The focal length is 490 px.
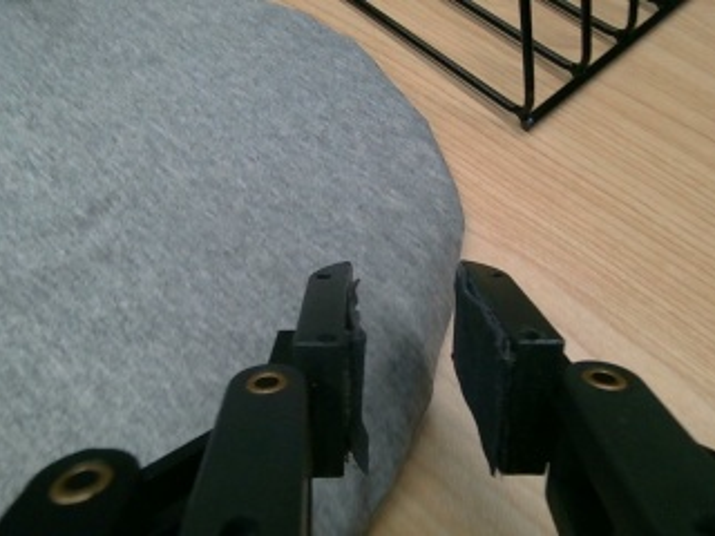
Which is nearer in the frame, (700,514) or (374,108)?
(700,514)

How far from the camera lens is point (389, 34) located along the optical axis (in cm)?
19.4

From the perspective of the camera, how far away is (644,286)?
14.3 centimetres

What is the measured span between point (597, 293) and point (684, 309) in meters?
0.025

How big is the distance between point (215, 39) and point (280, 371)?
0.548 feet

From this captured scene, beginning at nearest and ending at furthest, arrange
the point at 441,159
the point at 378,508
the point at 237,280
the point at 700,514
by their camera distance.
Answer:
the point at 700,514
the point at 378,508
the point at 237,280
the point at 441,159

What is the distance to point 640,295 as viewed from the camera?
14.1 centimetres

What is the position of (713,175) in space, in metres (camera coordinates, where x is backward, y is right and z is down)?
(-0.163, 0.122, -0.032)

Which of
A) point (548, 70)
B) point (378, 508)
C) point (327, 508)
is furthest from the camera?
point (548, 70)

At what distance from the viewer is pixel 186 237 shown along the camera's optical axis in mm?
149

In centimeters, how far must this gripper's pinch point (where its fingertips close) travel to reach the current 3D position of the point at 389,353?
2.6

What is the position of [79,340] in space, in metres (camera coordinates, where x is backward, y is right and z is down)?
(-0.134, -0.077, 0.020)

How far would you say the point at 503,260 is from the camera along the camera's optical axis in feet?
0.481

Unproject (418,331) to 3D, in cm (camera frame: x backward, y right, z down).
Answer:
(-13.6, 1.7, 1.8)

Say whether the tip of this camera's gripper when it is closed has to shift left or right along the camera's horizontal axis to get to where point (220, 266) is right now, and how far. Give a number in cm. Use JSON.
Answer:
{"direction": "left", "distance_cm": 5.1}

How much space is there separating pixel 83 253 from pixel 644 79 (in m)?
0.208

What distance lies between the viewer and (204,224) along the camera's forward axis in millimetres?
152

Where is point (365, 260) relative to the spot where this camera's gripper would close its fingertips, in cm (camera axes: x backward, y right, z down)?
(-3.4, -0.8, -0.9)

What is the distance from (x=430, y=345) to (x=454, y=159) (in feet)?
0.219

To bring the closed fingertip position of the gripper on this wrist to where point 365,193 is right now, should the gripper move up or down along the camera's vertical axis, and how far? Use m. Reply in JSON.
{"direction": "up", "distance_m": 0.031}

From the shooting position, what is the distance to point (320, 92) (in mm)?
179

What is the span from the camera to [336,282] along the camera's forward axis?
3.67 inches

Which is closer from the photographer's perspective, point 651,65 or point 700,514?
point 700,514

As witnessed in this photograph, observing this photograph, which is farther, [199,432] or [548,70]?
[548,70]

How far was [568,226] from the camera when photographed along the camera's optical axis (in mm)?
152

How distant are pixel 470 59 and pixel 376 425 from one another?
143 mm
